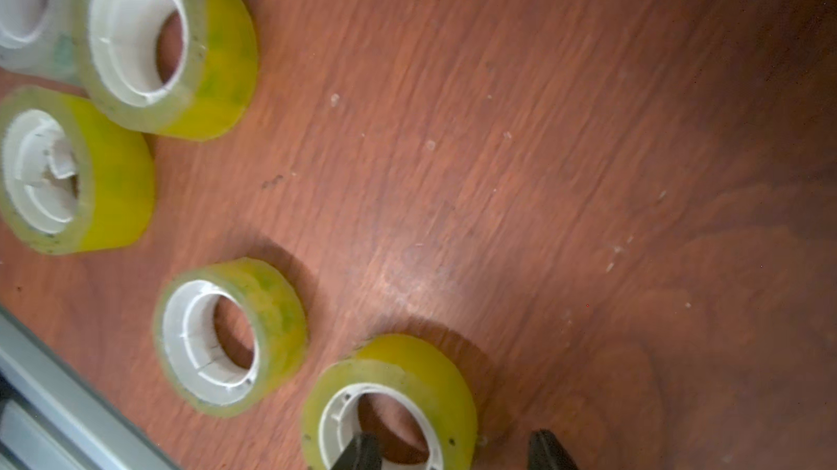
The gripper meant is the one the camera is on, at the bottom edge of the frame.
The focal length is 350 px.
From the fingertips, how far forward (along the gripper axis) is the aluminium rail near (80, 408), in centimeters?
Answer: 4
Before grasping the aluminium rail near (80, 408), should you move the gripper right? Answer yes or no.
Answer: no
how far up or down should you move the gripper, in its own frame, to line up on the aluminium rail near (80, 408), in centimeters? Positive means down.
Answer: 3
